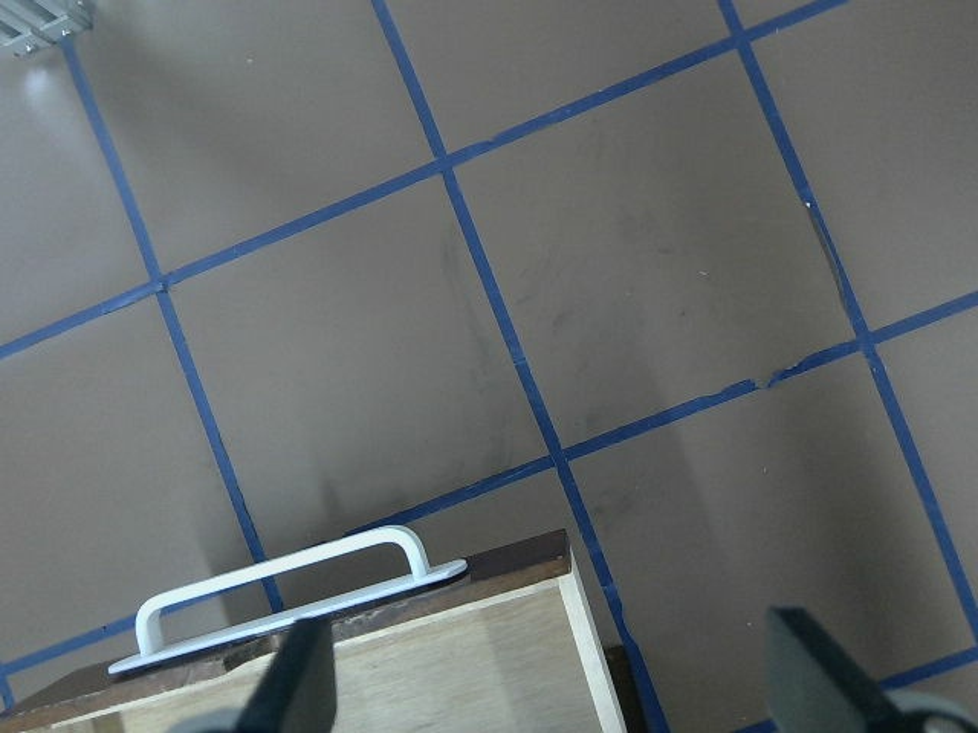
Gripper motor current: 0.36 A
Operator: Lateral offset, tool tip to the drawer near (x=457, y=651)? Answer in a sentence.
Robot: In the left-right direction, the drawer near (x=457, y=651) is displaced from the claw by 1.3 in left.
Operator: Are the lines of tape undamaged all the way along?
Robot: No, the tape is worn and torn in a few places.
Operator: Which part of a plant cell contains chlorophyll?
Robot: The chloroplasts
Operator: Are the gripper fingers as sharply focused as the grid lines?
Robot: No, the fingers are blurry while the grid lines are fairly sharp.
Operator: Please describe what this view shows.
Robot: A flat grey surface is marked with a grid of blue lines. At the bottom is a pale wooden object with dark edges and a white handle, and part of a ribbed metallic item shows in the top left corner. Blurry dark gripper fingers reach in from the bottom edge.
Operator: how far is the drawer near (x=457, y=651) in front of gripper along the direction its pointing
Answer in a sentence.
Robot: Only counting the approach direction, the drawer near (x=457, y=651) is forward of the fingertip plane by 9.6 in.
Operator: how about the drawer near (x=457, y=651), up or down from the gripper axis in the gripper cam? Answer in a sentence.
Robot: Judging by the wrist camera, the tool tip reaches alignment with the drawer near (x=457, y=651) by moving down.
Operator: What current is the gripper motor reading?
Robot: The gripper motor current reads 0.36 A.
